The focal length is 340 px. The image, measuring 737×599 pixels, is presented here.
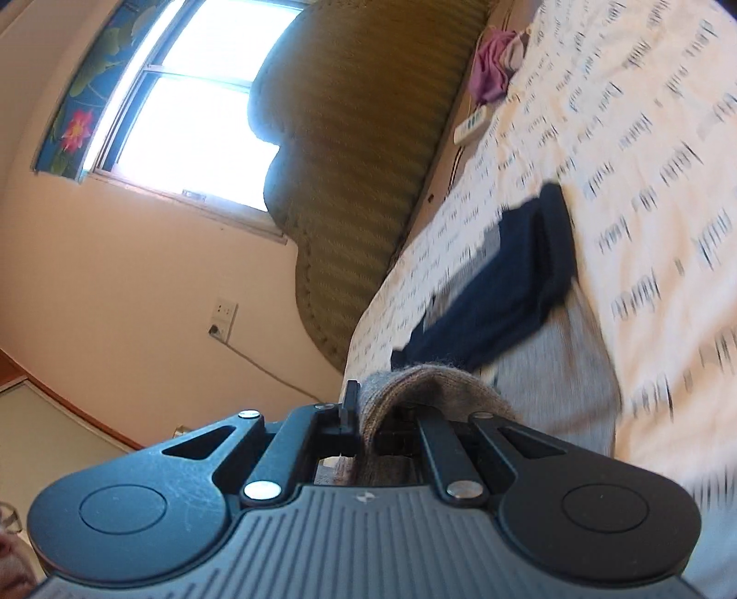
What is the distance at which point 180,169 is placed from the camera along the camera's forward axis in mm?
1202

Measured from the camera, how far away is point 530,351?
0.27m

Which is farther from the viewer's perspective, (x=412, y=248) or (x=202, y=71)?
(x=202, y=71)

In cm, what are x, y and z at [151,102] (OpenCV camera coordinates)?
(-97.0, -93.0, 112.6)

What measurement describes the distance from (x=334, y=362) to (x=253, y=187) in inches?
29.52

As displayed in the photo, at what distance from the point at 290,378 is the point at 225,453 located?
124.5 cm

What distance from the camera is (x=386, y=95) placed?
1.13m

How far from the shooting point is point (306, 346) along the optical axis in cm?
126.7

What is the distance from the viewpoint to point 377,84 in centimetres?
112.3

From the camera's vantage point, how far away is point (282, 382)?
1258mm

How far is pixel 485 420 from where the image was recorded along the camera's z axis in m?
0.08

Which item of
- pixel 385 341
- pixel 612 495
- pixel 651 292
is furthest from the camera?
pixel 385 341

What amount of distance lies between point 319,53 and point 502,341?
1.34m

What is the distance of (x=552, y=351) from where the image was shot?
0.795 feet

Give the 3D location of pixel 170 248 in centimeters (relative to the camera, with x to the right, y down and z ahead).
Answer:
(-78.1, -24.0, 120.1)

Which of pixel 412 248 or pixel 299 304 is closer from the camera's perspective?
pixel 412 248

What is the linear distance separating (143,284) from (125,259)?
0.14 meters

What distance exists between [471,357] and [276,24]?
5.331 ft

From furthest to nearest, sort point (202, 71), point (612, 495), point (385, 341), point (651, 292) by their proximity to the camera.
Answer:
point (202, 71) → point (385, 341) → point (651, 292) → point (612, 495)

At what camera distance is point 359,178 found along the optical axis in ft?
3.86

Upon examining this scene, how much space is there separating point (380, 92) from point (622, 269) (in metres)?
1.24

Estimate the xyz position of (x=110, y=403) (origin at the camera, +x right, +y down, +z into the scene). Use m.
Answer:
(-1.189, 0.443, 1.234)

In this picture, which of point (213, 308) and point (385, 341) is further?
point (213, 308)
